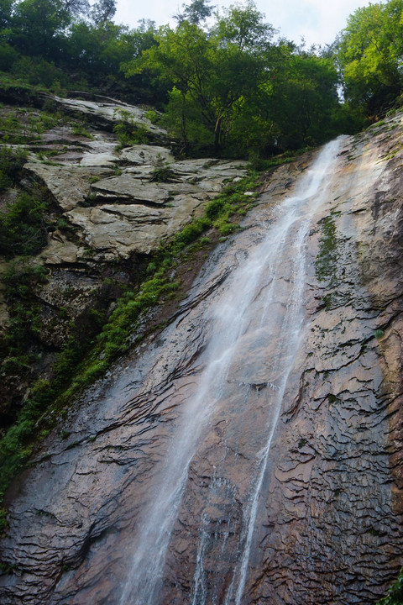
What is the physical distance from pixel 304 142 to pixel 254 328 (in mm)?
18844

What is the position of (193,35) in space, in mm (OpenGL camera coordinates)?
(-450, 15031, -18969)

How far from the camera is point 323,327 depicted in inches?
282

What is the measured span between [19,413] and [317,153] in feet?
61.1

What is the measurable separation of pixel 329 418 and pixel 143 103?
33.3 meters

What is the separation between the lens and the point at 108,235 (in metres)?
12.0

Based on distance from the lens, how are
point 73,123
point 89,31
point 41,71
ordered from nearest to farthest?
point 73,123, point 41,71, point 89,31

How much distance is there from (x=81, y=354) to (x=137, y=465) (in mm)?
4014

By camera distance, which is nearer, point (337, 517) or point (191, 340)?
point (337, 517)

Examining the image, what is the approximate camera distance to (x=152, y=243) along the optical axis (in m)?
12.3

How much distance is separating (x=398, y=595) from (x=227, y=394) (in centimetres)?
388

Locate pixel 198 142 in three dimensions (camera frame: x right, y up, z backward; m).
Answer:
(-0.20, 10.70, -22.50)

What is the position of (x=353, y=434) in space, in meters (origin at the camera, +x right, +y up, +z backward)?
(2.42, -2.09, -5.35)

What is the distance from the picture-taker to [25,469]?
7.08 m

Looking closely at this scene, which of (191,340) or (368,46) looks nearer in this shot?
(191,340)

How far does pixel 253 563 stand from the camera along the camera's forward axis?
4812 mm

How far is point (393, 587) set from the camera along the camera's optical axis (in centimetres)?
367

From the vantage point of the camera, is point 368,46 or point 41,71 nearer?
point 368,46

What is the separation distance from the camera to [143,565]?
5266 mm

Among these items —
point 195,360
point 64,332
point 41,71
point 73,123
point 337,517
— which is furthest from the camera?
point 41,71

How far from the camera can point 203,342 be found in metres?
8.29

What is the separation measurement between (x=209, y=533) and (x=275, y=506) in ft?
3.73

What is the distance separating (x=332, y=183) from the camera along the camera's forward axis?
1322 centimetres
